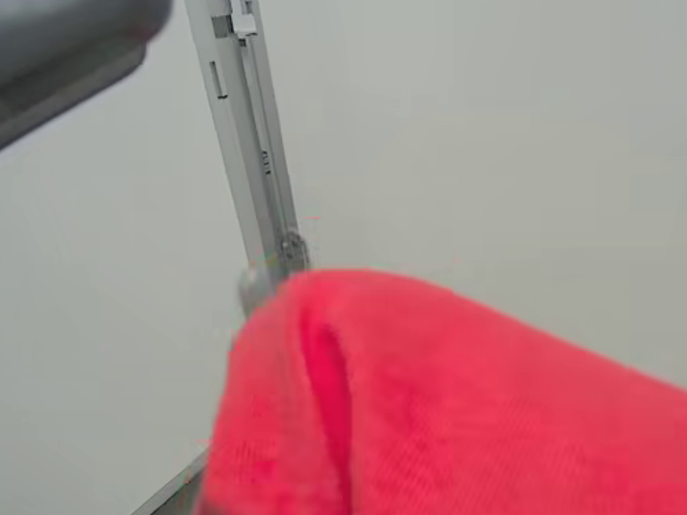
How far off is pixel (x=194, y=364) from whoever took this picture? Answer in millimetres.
~709 millimetres
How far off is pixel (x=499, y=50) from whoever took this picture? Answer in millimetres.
~598 millimetres
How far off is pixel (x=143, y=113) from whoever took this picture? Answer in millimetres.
~620 millimetres
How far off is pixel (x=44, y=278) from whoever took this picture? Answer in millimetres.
~561 millimetres
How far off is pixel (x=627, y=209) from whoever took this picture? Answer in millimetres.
~590 millimetres
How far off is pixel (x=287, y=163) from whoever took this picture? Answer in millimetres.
~796 millimetres
